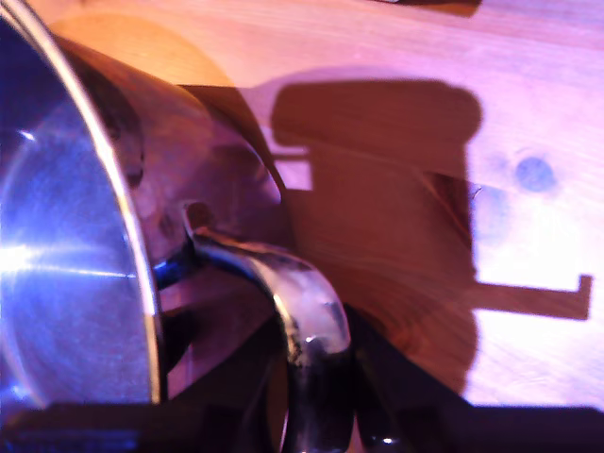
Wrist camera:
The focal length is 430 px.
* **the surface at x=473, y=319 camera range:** 18.7cm
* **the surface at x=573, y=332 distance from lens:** 17.5cm
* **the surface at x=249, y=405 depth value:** 7.9cm
